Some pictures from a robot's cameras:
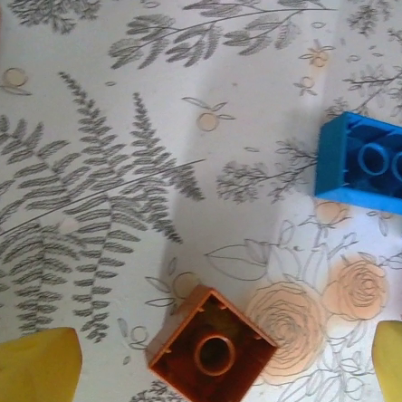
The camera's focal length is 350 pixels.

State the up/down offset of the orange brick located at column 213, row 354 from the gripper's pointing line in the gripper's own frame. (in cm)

Down by 2.6cm

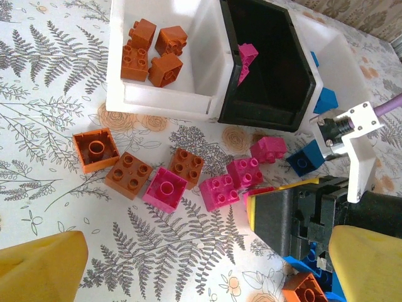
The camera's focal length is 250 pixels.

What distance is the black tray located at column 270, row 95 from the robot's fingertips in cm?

31.7cm

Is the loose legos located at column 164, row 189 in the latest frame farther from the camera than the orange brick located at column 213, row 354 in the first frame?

Yes

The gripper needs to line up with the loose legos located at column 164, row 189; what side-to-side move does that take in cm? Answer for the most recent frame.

Left by 3.8cm

